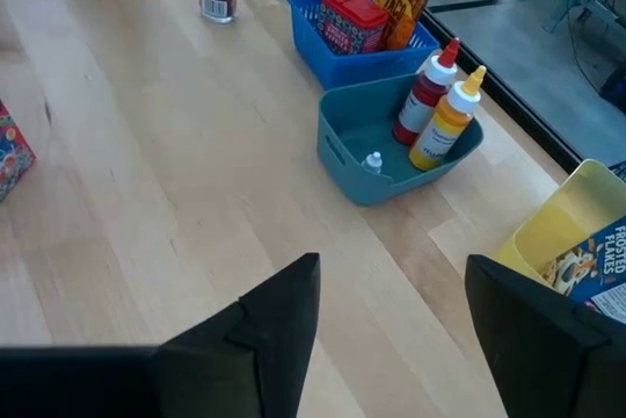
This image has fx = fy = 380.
The off-center distance of the yellow tray at (x=538, y=238) from the gripper centerline is 0.174 m to the right.
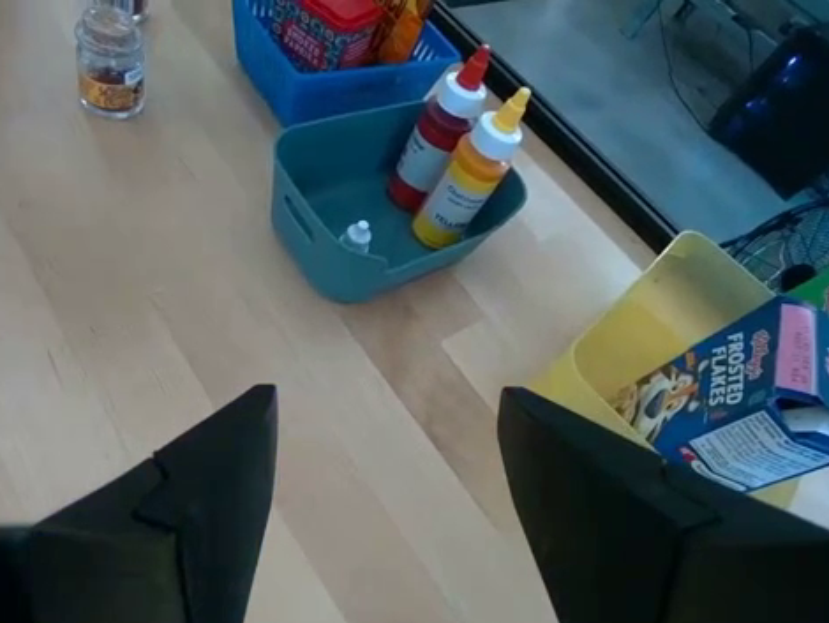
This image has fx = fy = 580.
The off-center distance of the yellow tray at (x=607, y=364) from the gripper centerline is 0.169 m to the right.
